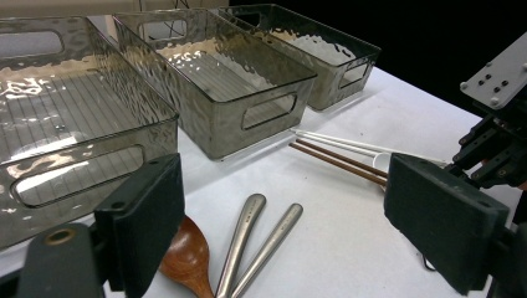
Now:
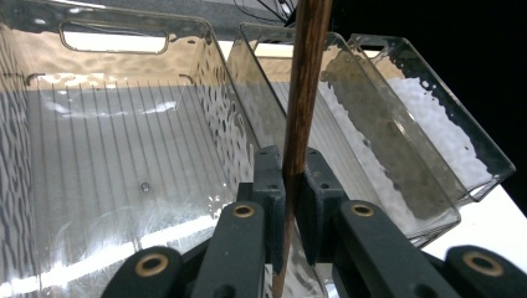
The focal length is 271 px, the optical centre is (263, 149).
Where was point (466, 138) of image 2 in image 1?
[343, 48]
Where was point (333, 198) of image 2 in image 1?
on the gripper
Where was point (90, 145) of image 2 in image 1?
[12, 114]
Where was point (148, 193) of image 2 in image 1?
[63, 130]
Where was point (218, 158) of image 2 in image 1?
[123, 104]
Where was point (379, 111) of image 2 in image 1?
[246, 40]
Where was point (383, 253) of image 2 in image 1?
on the gripper
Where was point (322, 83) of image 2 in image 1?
[213, 51]
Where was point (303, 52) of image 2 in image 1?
moved
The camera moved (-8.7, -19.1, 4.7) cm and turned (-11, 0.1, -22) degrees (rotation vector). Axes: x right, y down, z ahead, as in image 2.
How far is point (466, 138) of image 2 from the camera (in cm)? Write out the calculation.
Same point in image 1: (343, 48)
Lens distortion: small
With the camera's turn undone = (343, 48) rotated by (11, -0.1, 22) degrees = (394, 27)
Parallax in y = 27 - 138 = -111 px
Pixels from centre = 27 - 149 = -122 px
Depth = (focal length * move down - pixels from centre * move ahead) / parallax = (271 * (-19.1) - (-122) * 4.7) / (-111) = (-5176.1 - (-573.4)) / (-111) = -4602.7 / (-111) = 41.5 cm
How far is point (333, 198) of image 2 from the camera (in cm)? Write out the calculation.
Same point in image 1: it moves with the camera, so can't triangulate
Depth ~ 7.8 cm
